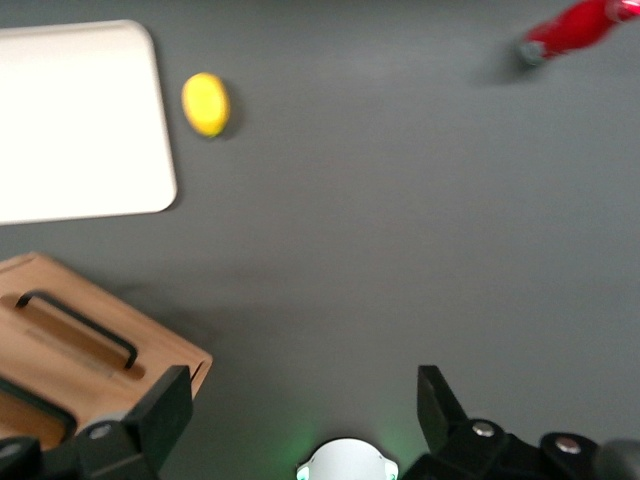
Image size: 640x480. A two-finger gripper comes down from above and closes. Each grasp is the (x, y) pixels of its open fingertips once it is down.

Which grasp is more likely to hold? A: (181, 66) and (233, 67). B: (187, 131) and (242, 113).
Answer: B

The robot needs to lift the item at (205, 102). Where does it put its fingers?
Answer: [[184, 107], [236, 106]]

